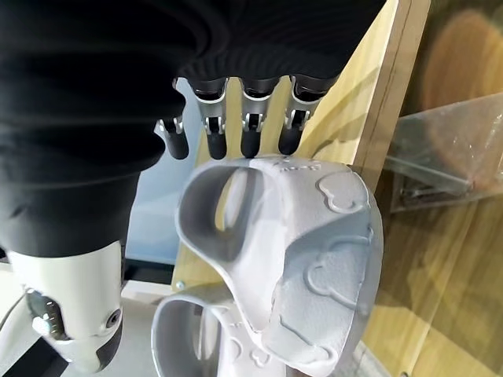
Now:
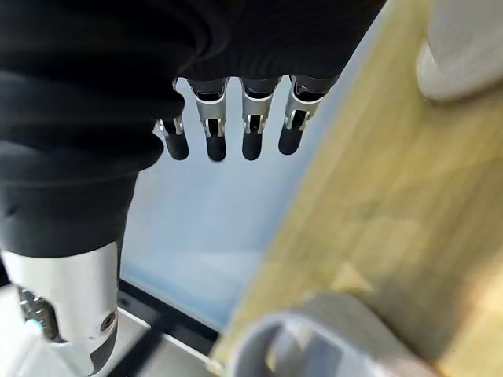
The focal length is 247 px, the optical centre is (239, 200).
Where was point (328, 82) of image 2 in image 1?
on the gripper
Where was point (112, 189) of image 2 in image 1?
on the gripper
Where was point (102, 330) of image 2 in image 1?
on the gripper
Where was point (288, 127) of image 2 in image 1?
on the gripper
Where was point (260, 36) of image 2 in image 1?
on the gripper
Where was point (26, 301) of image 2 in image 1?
on the gripper
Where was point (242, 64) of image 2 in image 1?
on the gripper
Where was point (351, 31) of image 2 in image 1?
on the gripper
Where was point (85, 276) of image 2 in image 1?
on the gripper
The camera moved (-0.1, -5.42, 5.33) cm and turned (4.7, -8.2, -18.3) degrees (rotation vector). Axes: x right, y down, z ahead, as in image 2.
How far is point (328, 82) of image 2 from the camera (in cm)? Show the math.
Match in image 1: it moves with the camera, so can't triangulate
Estimated depth ≈ 9.2 cm
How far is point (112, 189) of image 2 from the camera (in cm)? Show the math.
Match in image 1: it moves with the camera, so can't triangulate
Estimated depth ≈ 6.2 cm
